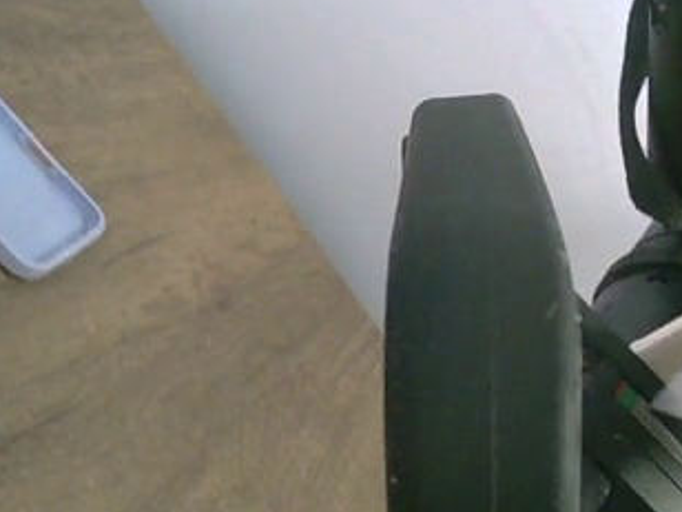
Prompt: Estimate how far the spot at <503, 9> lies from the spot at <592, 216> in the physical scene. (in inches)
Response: 7.0 inches

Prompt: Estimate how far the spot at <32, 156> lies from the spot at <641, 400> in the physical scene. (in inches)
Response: 16.3 inches

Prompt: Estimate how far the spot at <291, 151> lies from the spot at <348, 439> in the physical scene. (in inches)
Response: 11.1 inches

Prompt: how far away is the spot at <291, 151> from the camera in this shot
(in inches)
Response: 30.5 inches

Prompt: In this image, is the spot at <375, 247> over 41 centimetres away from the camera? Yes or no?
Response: yes

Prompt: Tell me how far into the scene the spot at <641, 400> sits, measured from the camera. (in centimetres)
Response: 18.0 centimetres

